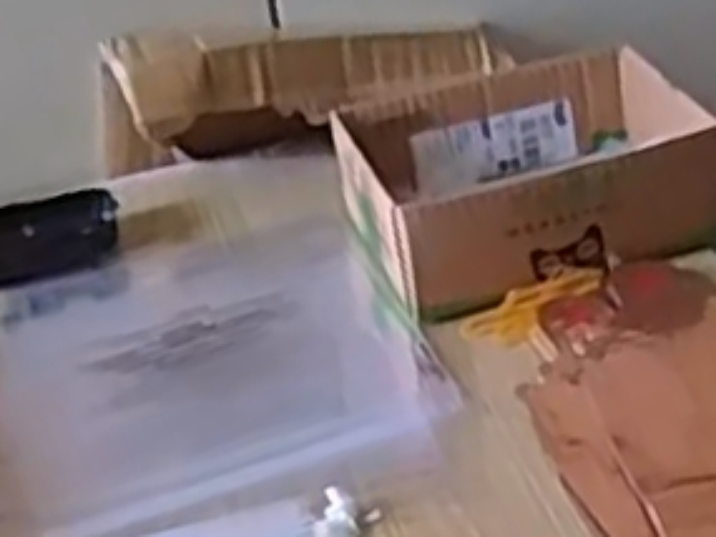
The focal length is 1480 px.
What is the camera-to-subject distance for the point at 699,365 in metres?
0.70

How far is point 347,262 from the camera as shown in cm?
83.9

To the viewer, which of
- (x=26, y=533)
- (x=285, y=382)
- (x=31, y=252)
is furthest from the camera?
(x=31, y=252)

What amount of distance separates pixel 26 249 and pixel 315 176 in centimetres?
18.0

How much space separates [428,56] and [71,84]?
0.22 metres

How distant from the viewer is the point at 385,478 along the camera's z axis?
2.230 feet

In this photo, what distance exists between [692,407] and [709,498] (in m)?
0.06

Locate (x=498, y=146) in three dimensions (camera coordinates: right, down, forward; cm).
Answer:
(8.4, -7.3, 88.3)

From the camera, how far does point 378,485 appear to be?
26.62 inches

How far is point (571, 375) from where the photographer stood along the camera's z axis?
0.71 meters

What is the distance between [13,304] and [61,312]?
2.7cm

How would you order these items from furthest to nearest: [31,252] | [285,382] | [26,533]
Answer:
[31,252] > [285,382] > [26,533]

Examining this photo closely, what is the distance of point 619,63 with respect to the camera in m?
0.88

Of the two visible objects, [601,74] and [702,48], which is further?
[702,48]

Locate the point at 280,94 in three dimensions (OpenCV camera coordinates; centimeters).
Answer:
(-4.7, -10.7, 91.9)

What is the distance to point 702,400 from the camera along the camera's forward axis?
2.238 feet

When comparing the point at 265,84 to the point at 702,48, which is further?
the point at 702,48

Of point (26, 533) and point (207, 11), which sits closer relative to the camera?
point (26, 533)

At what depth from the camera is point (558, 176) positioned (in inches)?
30.12

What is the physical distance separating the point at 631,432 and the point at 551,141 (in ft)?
0.88

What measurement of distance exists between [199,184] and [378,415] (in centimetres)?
28.6

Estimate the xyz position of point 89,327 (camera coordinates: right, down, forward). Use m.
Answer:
(-0.145, 0.032, 0.822)

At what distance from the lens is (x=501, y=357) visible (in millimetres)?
738
